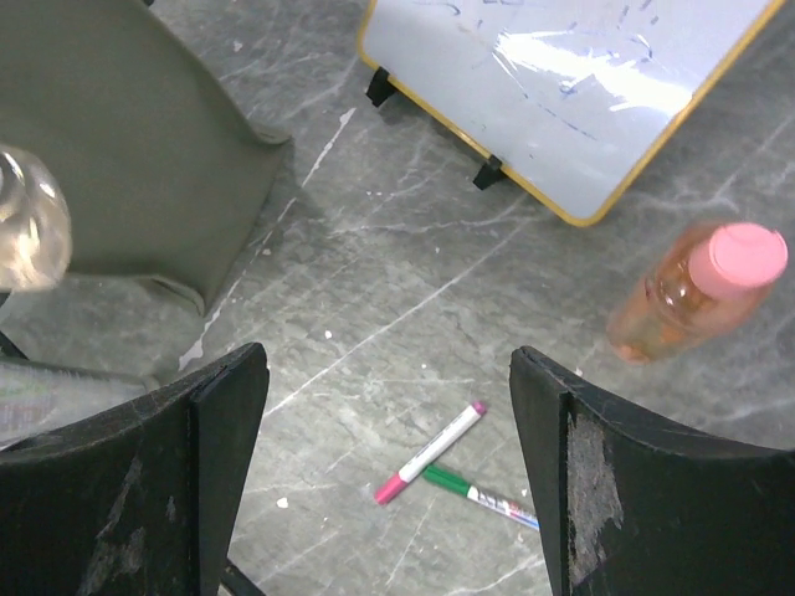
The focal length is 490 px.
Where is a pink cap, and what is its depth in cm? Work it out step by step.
Position in the image: (743, 257)
Edge pixels: (725, 225), (749, 289)
Apparent size = sqrt((749 - 725)^2 + (289 - 225)^2) = 68 px
Real size ≈ 3.0 cm
Depth = focal length * real size / apparent size = 490 * 3.0 / 68 = 21.6 cm
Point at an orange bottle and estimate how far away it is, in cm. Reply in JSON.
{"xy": [718, 272], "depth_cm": 21.4}
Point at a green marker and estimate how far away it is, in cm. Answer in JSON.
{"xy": [435, 474], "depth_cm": 41.0}
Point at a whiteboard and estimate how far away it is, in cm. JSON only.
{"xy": [569, 90], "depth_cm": 38.6}
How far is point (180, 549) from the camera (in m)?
0.087
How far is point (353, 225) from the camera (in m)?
0.486
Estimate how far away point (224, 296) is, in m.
0.505
